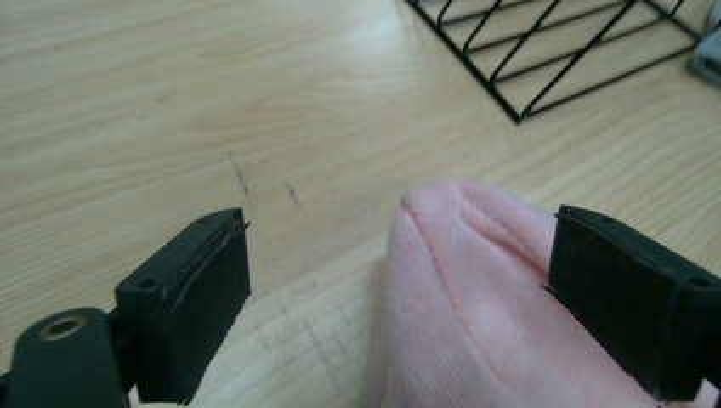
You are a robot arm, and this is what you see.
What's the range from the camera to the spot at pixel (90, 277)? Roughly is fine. 16cm
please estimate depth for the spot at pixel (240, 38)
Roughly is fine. 24cm
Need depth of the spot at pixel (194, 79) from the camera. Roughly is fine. 22cm
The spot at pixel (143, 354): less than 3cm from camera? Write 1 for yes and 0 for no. 0
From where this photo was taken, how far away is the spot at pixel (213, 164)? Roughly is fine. 19cm
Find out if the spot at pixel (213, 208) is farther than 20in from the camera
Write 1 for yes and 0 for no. 0
